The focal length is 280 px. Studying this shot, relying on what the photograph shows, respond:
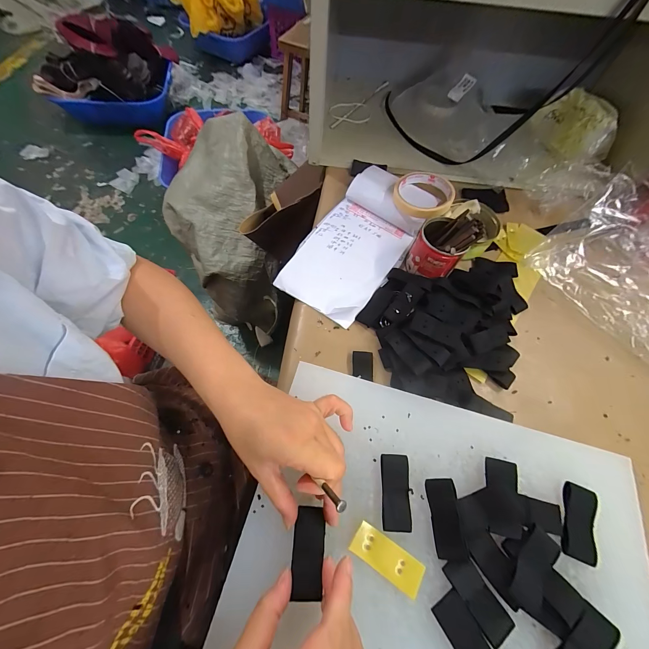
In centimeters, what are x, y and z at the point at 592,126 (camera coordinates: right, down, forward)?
(48.2, -35.6, 50.1)

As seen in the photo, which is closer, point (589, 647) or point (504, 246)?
point (589, 647)

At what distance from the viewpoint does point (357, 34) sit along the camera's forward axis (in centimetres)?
58.8

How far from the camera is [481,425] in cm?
29.2

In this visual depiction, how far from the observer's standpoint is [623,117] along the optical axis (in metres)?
0.62

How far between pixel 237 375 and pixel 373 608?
223 mm

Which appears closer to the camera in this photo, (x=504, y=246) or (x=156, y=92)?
(x=504, y=246)

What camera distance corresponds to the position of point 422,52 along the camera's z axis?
615 mm

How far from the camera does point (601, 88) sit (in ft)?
2.01

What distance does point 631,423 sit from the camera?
1.123 ft

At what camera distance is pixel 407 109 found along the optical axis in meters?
0.61

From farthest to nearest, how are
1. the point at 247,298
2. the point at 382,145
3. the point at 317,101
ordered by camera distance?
the point at 247,298
the point at 317,101
the point at 382,145

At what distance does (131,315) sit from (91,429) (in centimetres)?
13.2

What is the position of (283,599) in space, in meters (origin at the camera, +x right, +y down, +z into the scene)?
(-0.030, 0.201, 0.203)

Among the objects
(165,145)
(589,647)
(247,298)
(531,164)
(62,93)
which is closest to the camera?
(589,647)

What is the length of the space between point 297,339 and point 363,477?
0.565 ft

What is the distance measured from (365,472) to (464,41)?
2.688ft

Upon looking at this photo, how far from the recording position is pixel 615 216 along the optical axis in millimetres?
432

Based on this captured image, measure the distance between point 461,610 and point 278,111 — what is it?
7.520 ft

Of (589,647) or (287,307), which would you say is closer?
(589,647)

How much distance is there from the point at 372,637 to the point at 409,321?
28.8 cm

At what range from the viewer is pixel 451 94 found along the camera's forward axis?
1.654ft

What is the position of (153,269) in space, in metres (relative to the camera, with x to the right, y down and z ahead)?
(-0.197, -0.063, 0.320)
